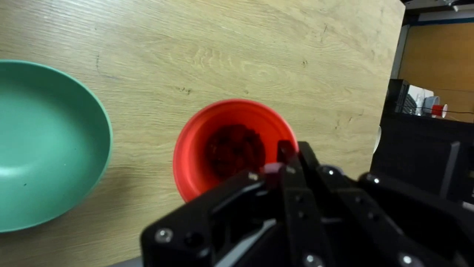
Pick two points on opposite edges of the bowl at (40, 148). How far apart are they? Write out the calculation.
Physical span: about 13.6 cm
Edges: (56, 69), (56, 217)
Span in pixels = 217 - 69 = 148 px
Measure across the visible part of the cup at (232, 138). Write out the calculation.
Physical span: about 7.5 cm
Edges: (173, 164), (282, 118)
Span in pixels = sqrt((282 - 173)^2 + (164 - 118)^2) = 118 px
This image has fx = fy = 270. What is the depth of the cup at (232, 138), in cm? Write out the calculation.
Distance from the camera = focal length * physical span / span in pixels = 270 * 7.5 / 118 = 17.2 cm
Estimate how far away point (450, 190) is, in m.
1.093
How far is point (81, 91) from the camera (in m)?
0.264
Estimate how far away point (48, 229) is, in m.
0.319
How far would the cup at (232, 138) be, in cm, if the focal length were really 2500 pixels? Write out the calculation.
Distance from the camera = focal length * physical span / span in pixels = 2500 * 7.5 / 118 = 158.9 cm
